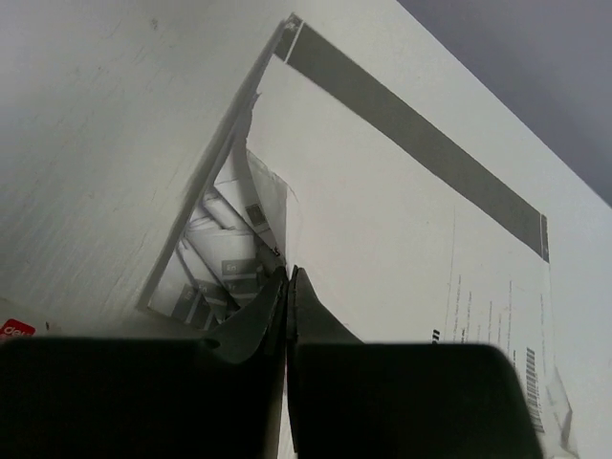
- the surface at <185, 51> range from camera (centimeters): 18.9
- the surface at <57, 117> compared to the surface at <286, 410>, nearer: surface at <286, 410>
- 3D distance between the surface at <550, 374> and the surface at <421, 333> (centimeters): 13.5
- closer one (the surface at <421, 333>, the surface at <513, 253>): surface at <421, 333>
- the surface at <319, 174> depth (from camera) (centimeters): 20.5
- the surface at <550, 374> distance to camera (centimeters): 27.0
- point-to-point distance the surface at <185, 51>–the surface at <286, 410> (centimeters): 18.8
